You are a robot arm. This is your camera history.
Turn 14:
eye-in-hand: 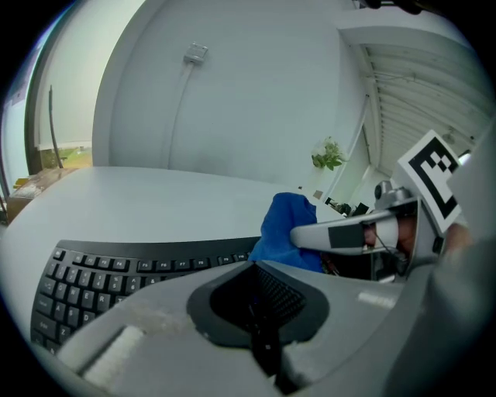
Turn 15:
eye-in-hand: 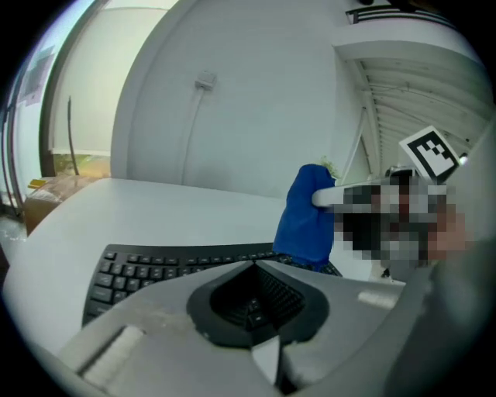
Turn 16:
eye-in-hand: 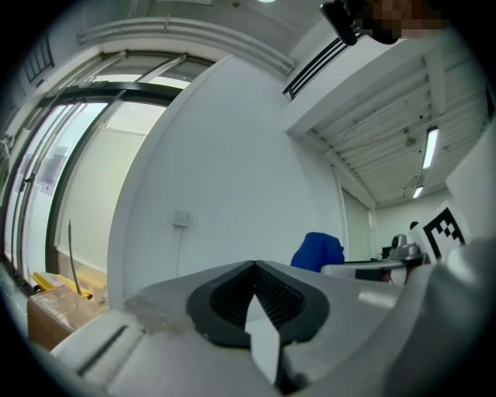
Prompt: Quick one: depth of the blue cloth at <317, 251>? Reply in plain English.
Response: Roughly 13.1 cm.

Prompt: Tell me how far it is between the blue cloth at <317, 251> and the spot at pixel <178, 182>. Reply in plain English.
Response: The distance is about 69.1 cm.

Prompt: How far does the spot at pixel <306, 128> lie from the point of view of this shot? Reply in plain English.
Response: The spot at pixel <306, 128> sits about 114.5 cm away.

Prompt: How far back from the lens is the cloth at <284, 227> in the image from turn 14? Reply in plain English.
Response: It's about 12.3 cm away.

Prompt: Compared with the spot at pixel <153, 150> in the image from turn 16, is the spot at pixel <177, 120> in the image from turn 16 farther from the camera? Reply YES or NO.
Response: YES.

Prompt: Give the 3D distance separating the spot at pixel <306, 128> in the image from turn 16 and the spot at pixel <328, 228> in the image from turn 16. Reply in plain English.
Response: Close to 118.1 cm.

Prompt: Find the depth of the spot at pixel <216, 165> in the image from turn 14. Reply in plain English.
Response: It's roughly 59.1 cm from the lens.

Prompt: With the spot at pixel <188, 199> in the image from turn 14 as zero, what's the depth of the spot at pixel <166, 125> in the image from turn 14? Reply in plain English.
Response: Just about 12.8 cm.

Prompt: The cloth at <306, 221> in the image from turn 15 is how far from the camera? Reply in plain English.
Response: The camera is 13.8 cm from the cloth at <306, 221> in the image from turn 15.

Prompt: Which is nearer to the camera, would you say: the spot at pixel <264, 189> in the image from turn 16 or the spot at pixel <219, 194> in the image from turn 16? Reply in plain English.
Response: The spot at pixel <219, 194> in the image from turn 16 is in front.

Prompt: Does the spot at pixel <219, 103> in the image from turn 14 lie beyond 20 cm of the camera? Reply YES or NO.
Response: YES.

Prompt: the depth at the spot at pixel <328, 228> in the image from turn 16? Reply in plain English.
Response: Estimated at 118.9 cm.

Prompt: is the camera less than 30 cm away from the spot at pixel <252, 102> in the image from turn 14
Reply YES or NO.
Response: NO.

